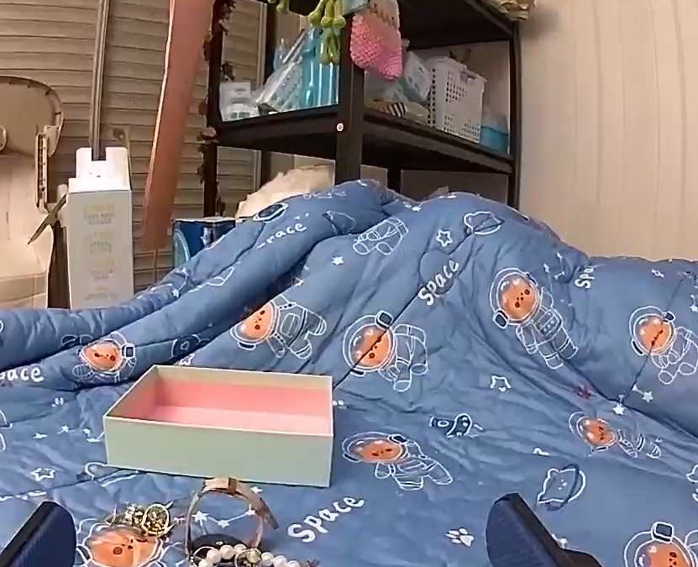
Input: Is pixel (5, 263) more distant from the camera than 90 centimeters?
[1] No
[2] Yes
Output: 2
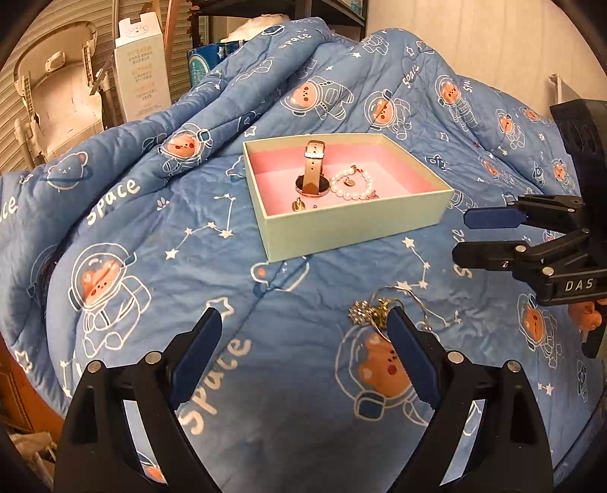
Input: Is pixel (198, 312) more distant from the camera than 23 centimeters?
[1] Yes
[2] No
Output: 2
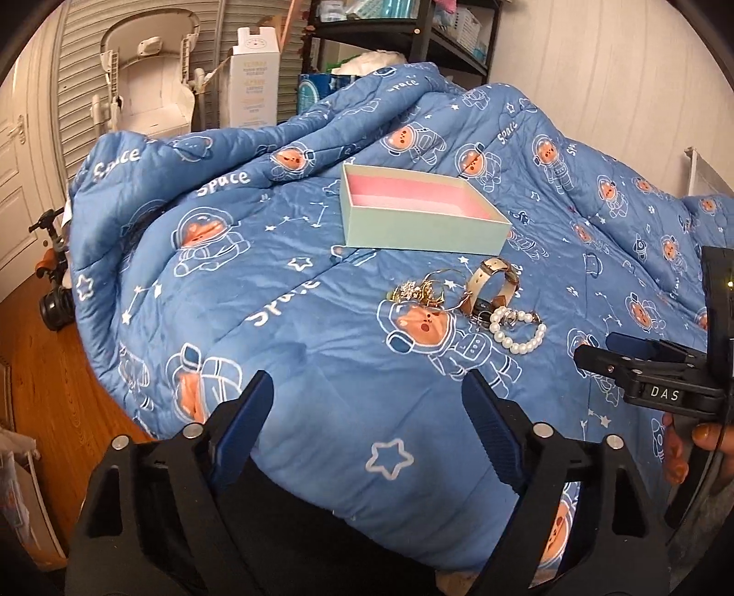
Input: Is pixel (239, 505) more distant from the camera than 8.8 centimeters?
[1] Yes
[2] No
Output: 1
